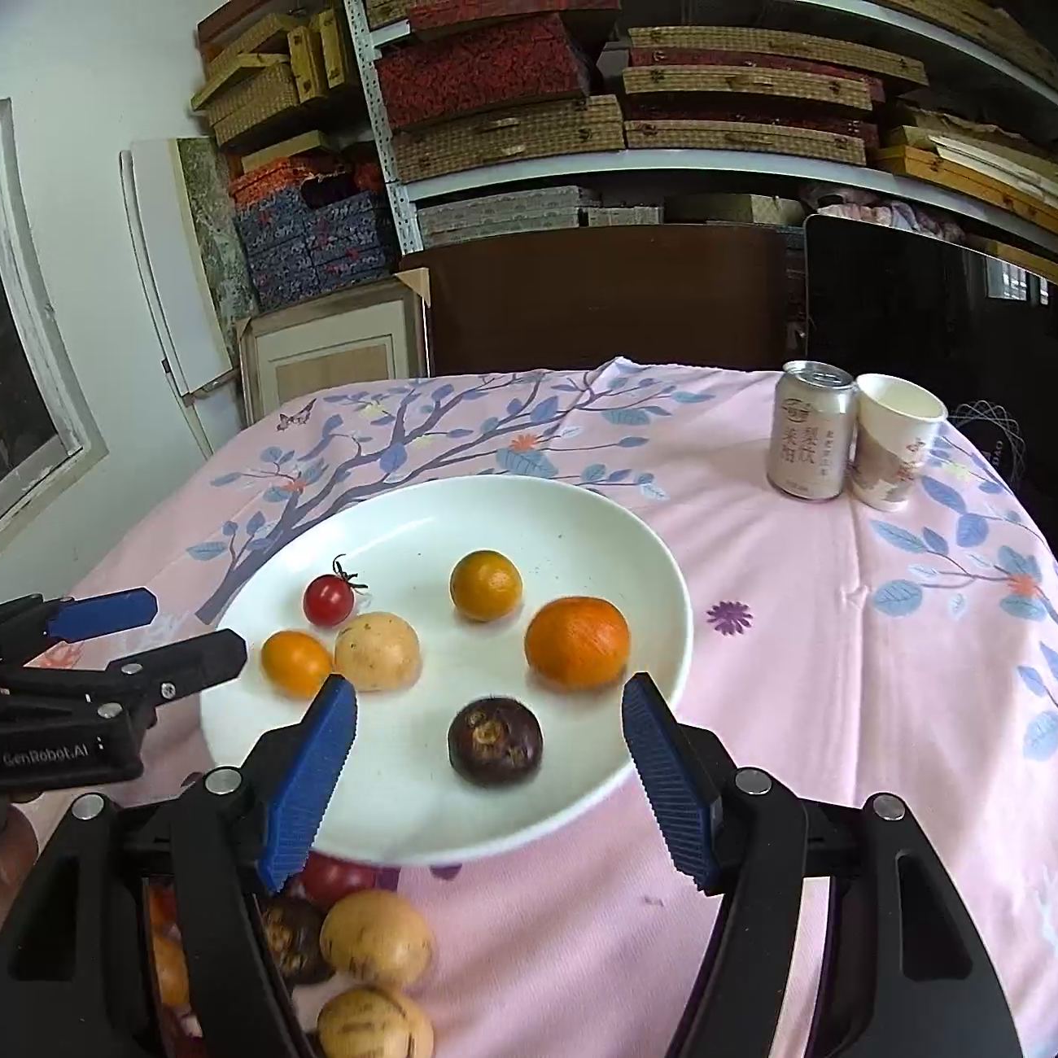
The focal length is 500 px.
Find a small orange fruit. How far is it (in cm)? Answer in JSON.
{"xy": [576, 640], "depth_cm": 20.4}
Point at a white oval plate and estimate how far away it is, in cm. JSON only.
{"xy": [400, 806], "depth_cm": 19.4}
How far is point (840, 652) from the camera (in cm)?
21.3
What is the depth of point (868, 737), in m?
0.17
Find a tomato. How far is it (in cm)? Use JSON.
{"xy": [327, 880], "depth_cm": 15.7}
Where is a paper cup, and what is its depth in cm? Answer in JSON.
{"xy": [902, 417], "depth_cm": 23.4}
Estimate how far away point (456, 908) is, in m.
0.16
